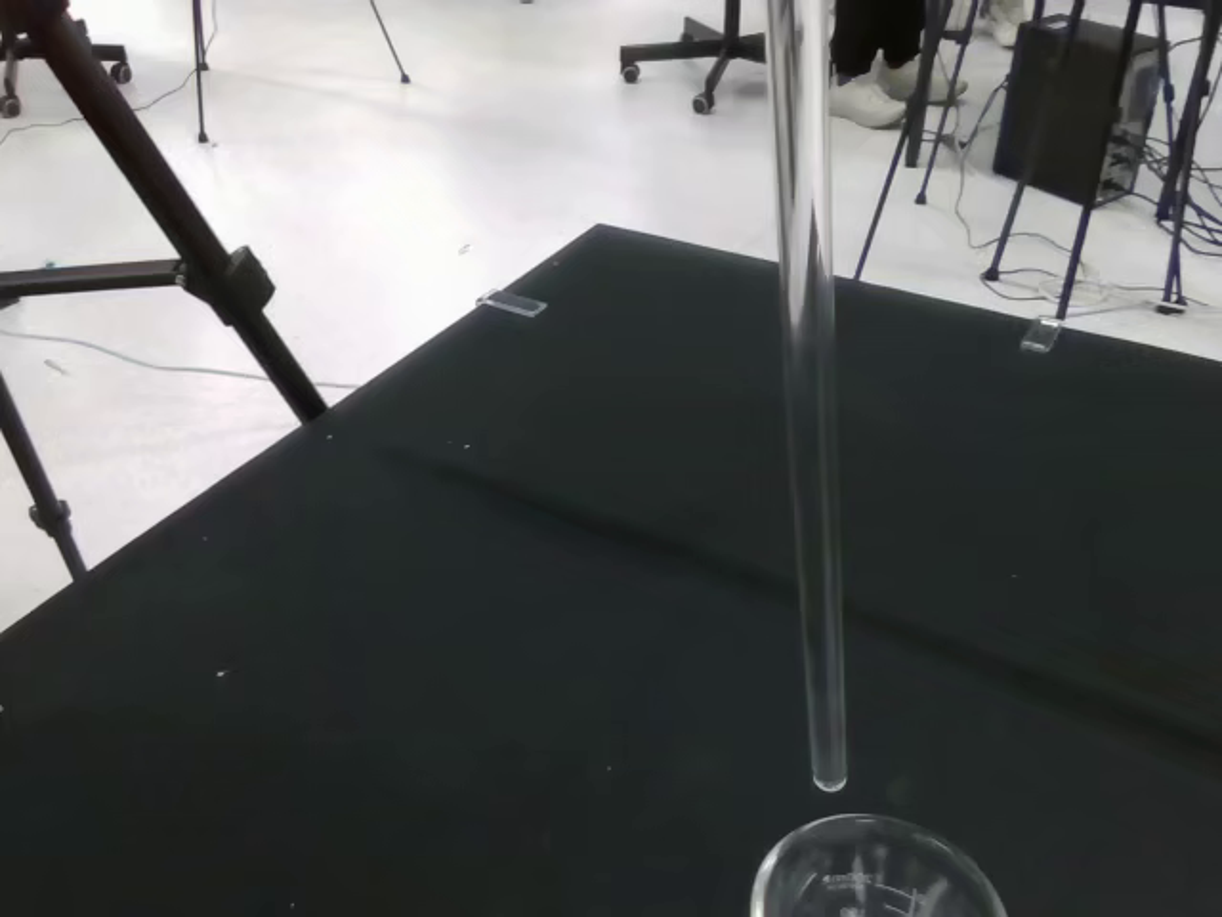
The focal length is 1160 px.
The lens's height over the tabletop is 370 millimetres.
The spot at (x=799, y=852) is 91 millimetres above the tabletop.
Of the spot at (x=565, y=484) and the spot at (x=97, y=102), the spot at (x=97, y=102) is higher.
